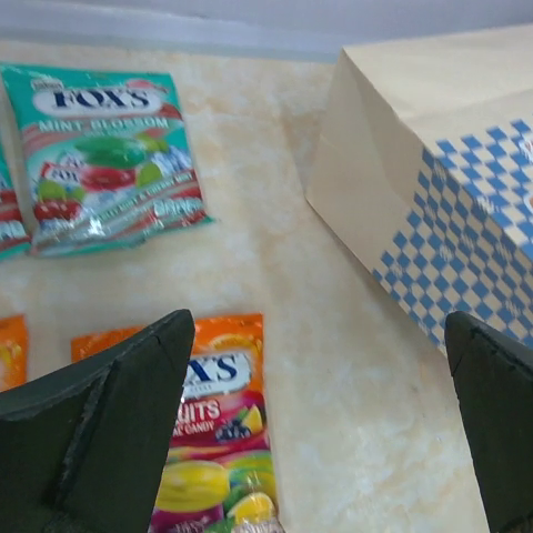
<question>Along the line the hand is pointing, how far ahead of the fingertips does the teal packet @ (109, 163) lie?
A. 19.3 cm
B. 10.4 cm
C. 35.9 cm</question>
<answer>A</answer>
<question>What's the distance between the gripper's fingertips and the orange-yellow packet @ (218, 483)?
A. 35.9 cm
B. 19.4 cm</question>
<answer>B</answer>
<question>gripper to the teal packet @ (109, 163): go left or go right?
A. right
B. left</question>
<answer>B</answer>
